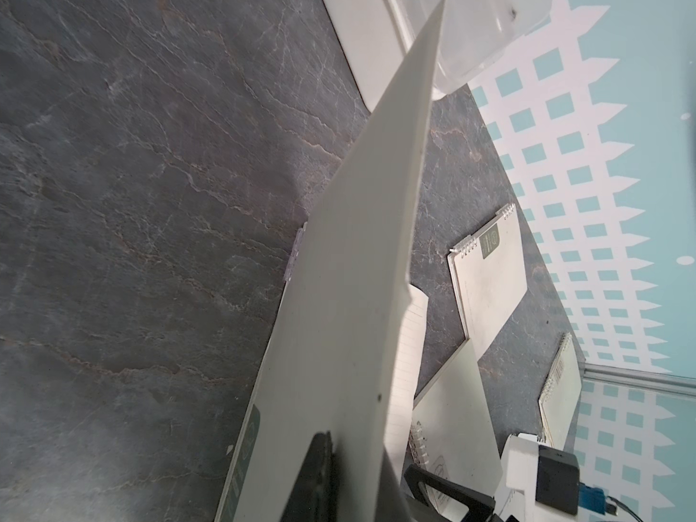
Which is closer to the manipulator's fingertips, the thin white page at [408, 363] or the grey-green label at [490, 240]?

The thin white page.

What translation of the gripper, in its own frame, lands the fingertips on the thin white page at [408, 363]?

Right by 2.9 inches / down by 5.9 inches / forward by 8.1 inches.

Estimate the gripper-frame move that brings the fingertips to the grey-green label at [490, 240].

Right by 8.5 inches / down by 3.1 inches / forward by 14.4 inches.

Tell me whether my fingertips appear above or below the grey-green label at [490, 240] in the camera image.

Below.

